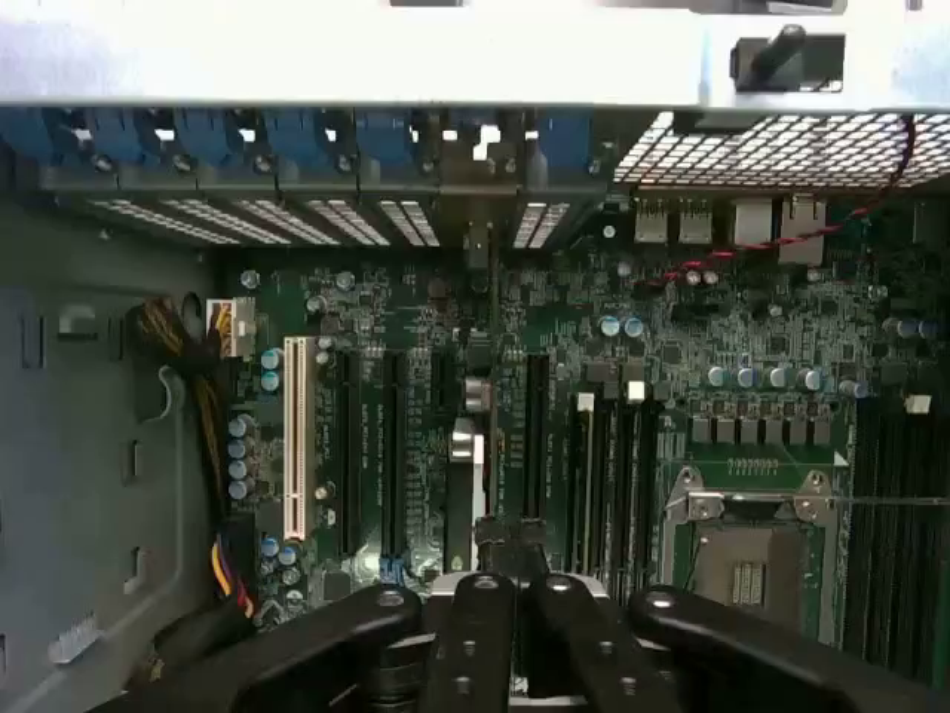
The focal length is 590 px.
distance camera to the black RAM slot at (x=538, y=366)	25 cm
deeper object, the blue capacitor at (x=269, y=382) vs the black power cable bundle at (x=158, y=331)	The blue capacitor
